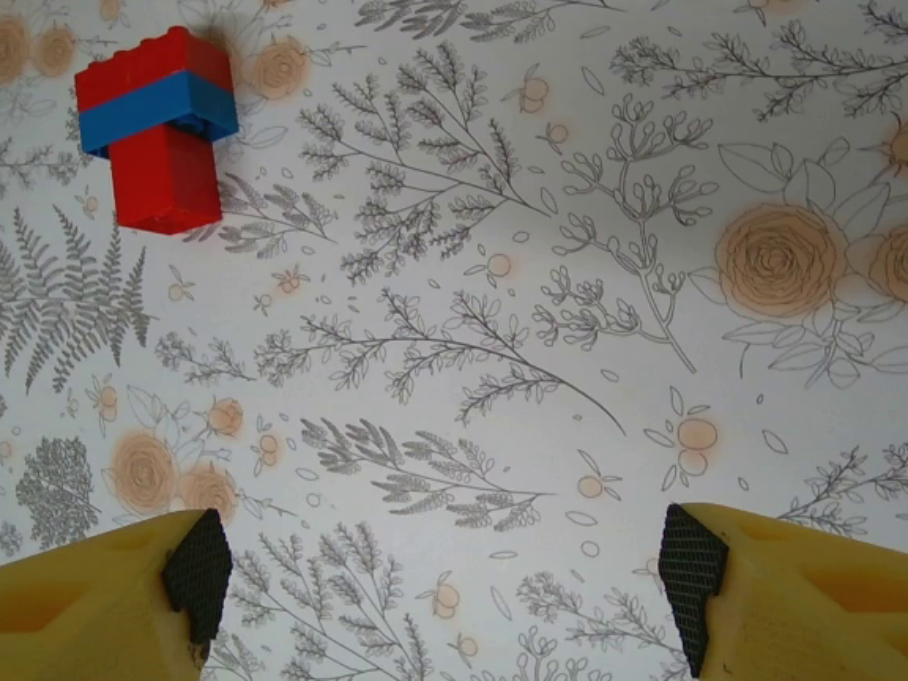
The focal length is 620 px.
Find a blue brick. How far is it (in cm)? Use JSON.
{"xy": [186, 101], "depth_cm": 26.0}
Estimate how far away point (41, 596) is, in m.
0.07
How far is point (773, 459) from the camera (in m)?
0.21
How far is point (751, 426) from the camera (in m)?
0.21
